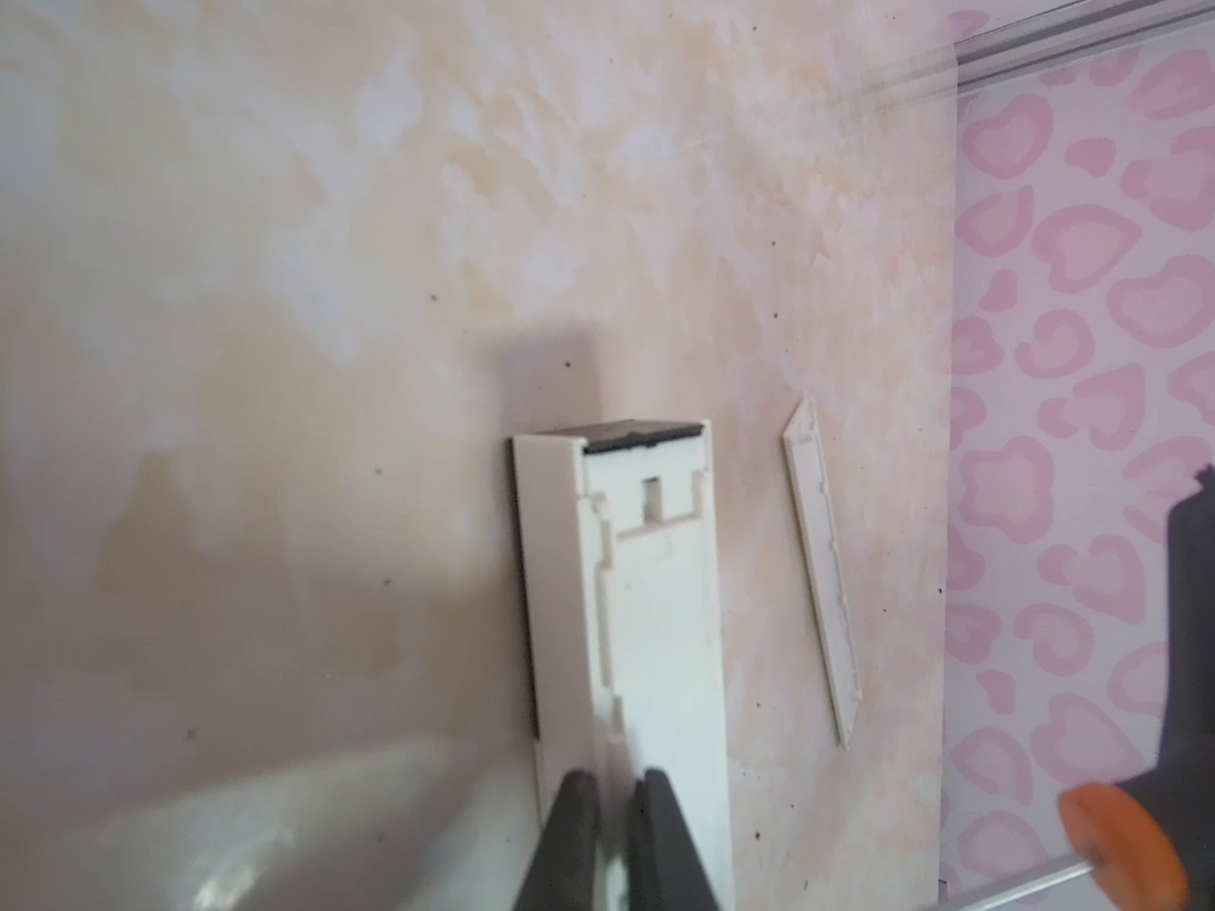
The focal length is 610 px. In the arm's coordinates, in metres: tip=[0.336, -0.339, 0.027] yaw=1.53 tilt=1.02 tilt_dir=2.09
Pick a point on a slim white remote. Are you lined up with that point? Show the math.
Slim white remote: at (666, 632)
Where the gripper would land if lowered vertically: (508, 772)
Error right in the image ≈ 0.010 m
Error up in the image ≈ 0.024 m
Image right, in the arm's axes = (cos(yaw), sin(yaw)) = (cos(1.53), sin(1.53)) = (0.041, 0.999)
Image up, in the arm's axes = (-sin(yaw), cos(yaw)) = (-0.999, 0.041)
Move = error right × image right + error up × image up = 0.010 × (0.041, 0.999) + 0.024 × (-0.999, 0.041) = (-0.024, 0.011) m
Goal = tip + move = (0.336, -0.339) + (-0.024, 0.011) = (0.312, -0.328) m
Length of the move = √((-0.024)² + 0.011²) = 0.026 m
Lined up (within 0.02 m)? 0.026 ≥ 0.02, so no
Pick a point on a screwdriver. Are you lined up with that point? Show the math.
Screwdriver: at (1121, 842)
Where the gripper would land if lowered vertically: (508, 772)
Error right in the image ≈ 0.054 m
Error up in the image ≈ -0.009 m
Image right, in the arm's axes = (cos(yaw), sin(yaw)) = (cos(1.53), sin(1.53)) = (0.041, 0.999)
Image up, in the arm's axes = (-sin(yaw), cos(yaw)) = (-0.999, 0.041)
Move = error right × image right + error up × image up = 0.054 × (0.041, 0.999) + (-0.009) × (-0.999, 0.041) = (0.011, 0.054) m
Goal = tip + move = (0.336, -0.339) + (0.011, 0.054) = (0.347, -0.285) m
Length of the move = √(0.011² + 0.054²) = 0.055 m
Lined up (within 0.02 m)? 0.055 ≥ 0.02, so no
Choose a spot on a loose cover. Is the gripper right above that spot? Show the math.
Loose cover: at (821, 564)
Where the gripper would land if lowered vertically: (508, 772)
Error right in the image ≈ 0.168 m
Error up in the image ≈ 0.013 m
Image right, in the arm's axes = (cos(yaw), sin(yaw)) = (cos(1.53), sin(1.53)) = (0.041, 0.999)
Image up, in the arm's axes = (-sin(yaw), cos(yaw)) = (-0.999, 0.041)
Move = error right × image right + error up × image up = 0.168 × (0.041, 0.999) + 0.013 × (-0.999, 0.041) = (-0.006, 0.168) m
Goal = tip + move = (0.336, -0.339) + (-0.006, 0.168) = (0.330, -0.171) m
Length of the move = √((-0.006)² + 0.168²) = 0.168 m
Lined up (within 0.02 m)? 0.168 ≥ 0.02, so no
